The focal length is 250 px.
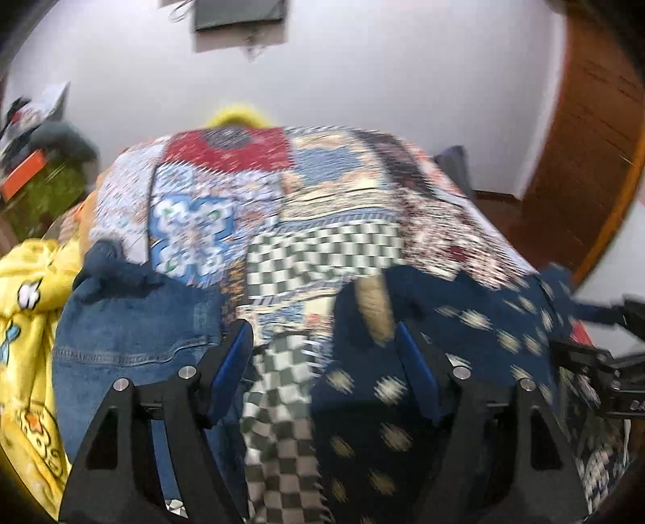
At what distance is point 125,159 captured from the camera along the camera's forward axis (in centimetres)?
29.5

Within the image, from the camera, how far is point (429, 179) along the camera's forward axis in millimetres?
490

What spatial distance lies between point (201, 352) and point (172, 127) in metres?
1.148

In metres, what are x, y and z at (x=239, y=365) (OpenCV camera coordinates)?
(-0.034, 0.043, 0.089)

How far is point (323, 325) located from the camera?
20.9 centimetres

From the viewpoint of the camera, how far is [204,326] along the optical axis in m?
0.253

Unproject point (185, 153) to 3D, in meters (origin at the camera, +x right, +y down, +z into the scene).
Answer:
(-0.237, -0.182, 0.343)

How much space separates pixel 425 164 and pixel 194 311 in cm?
57.4

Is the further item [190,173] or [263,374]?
[190,173]

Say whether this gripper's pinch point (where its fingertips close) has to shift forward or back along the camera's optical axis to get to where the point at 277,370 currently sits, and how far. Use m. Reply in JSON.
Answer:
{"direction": "forward", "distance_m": 0.052}

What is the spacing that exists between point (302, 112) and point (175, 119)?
618 millimetres

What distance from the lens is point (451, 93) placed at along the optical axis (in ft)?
3.323

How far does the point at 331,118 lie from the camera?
3.501 feet

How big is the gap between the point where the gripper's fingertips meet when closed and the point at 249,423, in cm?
10.2

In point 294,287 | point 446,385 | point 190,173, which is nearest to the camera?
point 446,385

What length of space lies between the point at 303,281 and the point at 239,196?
19.9cm

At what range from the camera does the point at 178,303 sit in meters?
0.270

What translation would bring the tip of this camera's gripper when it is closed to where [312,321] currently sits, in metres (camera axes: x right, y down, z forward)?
(-0.010, 0.019, 0.084)

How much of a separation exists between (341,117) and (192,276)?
1.088 m

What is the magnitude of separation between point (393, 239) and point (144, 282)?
33.6 centimetres

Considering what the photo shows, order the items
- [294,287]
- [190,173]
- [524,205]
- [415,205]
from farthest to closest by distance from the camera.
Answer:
[524,205] → [415,205] → [190,173] → [294,287]

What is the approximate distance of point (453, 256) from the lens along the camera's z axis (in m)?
0.348

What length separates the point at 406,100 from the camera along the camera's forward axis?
1.037 metres

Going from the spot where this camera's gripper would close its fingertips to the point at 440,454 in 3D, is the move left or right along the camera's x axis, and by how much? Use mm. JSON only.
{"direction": "right", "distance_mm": 30}

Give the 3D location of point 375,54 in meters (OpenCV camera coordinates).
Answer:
(0.243, -0.965, 0.835)

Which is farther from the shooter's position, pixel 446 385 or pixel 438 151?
pixel 438 151

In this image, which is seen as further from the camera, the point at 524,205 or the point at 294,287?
the point at 524,205
